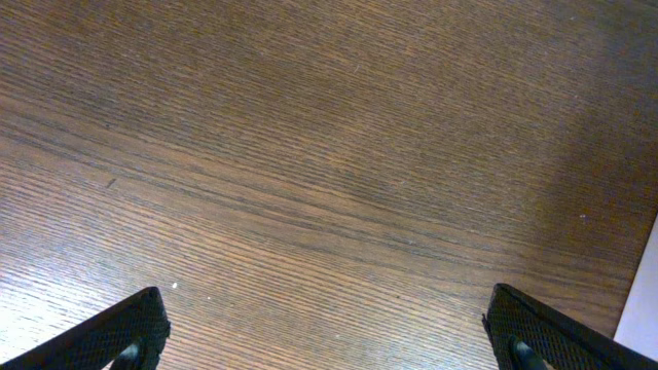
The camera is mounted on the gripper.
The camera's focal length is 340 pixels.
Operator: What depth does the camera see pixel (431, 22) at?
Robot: 6.6 inches
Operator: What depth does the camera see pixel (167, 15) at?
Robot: 6.4 inches
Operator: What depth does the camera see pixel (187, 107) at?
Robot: 6.4 inches
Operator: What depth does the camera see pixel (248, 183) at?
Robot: 6.5 inches
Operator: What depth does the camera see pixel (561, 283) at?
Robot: 6.8 inches
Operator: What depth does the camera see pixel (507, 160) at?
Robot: 6.7 inches
